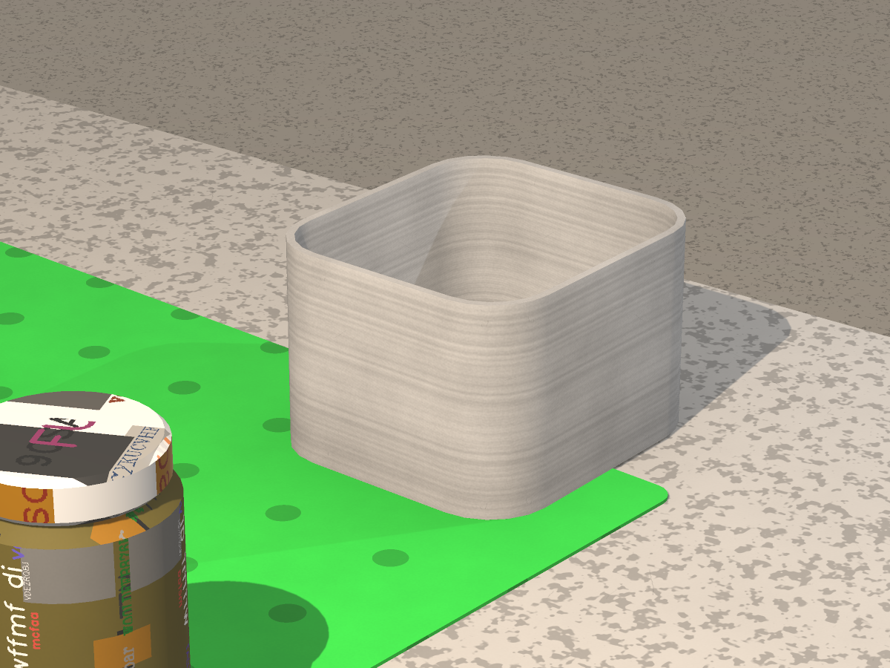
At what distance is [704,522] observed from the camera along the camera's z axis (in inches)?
41.30

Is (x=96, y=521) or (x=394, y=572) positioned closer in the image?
(x=96, y=521)

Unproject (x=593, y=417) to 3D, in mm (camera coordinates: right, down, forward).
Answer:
(55, 31, 1067)

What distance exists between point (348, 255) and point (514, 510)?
0.129 meters

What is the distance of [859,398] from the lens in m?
1.147

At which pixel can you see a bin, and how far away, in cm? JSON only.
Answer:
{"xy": [482, 367], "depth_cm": 102.4}

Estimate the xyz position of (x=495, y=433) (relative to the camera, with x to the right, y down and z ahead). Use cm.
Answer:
(1.8, 3.5, 103.4)

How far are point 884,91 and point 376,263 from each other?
263.9cm

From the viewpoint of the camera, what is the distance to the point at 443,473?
3.437 feet

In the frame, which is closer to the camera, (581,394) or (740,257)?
(581,394)

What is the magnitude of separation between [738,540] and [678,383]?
97mm

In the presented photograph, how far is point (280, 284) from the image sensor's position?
1.252 m

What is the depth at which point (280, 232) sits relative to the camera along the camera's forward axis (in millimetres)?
1308

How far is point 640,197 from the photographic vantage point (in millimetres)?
1111

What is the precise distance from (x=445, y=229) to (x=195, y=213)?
20.9 cm

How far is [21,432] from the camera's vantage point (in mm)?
853

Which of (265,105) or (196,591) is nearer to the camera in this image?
(196,591)

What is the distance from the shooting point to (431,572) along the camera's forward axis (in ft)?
3.319
